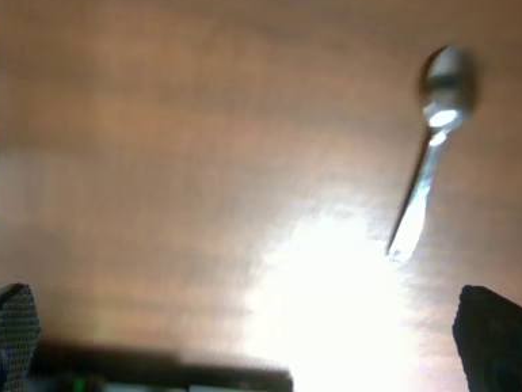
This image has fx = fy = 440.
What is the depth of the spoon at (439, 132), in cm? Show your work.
Real size: about 16.7 cm
Edges: (418, 239), (457, 47)
Apparent size = sqrt((457 - 418)^2 + (239 - 47)^2) = 196 px
Depth = focal length * real size / apparent size = 440 * 16.7 / 196 = 37.5 cm
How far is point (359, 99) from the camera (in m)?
0.347
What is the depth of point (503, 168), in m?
0.370
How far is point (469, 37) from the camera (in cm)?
33.5
